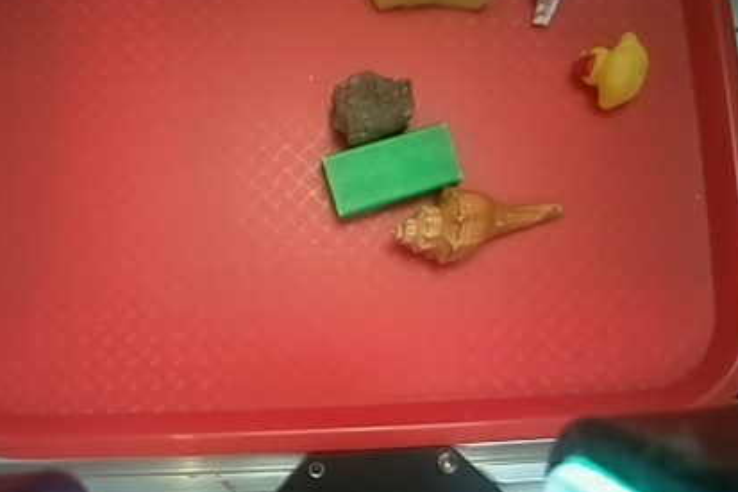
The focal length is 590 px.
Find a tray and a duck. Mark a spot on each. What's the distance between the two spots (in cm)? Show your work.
Tray: pixel (117, 220), depth ≈ 28.8 cm
Duck: pixel (615, 70), depth ≈ 27.1 cm
Gap across the image ≈ 24.9 cm
Depth gap = 28.8 - 27.1 = 1.7 cm
Distance = sqrt(gap across the image^2 + depth gap^2) = sqrt(24.9^2 + 1.7^2) = 25.0 cm
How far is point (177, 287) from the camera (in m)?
0.287
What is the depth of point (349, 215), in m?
0.277
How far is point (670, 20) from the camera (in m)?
0.296
